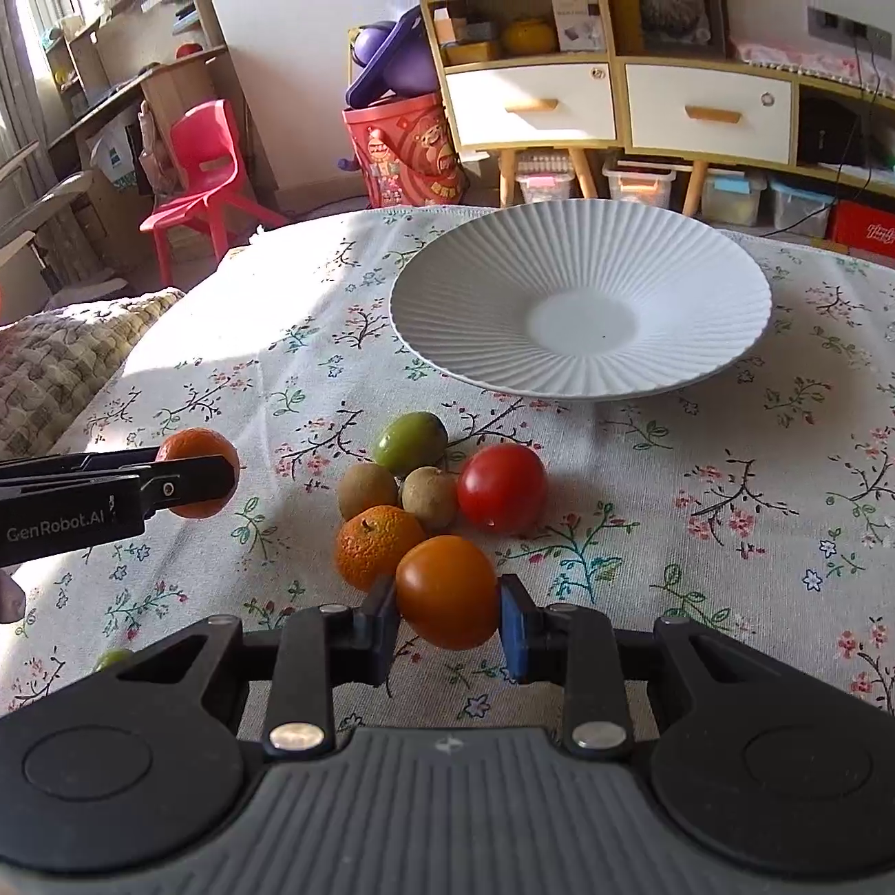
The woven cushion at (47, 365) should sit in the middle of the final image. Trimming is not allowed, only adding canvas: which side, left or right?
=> left
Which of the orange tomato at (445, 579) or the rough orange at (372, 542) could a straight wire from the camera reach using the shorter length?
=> the orange tomato
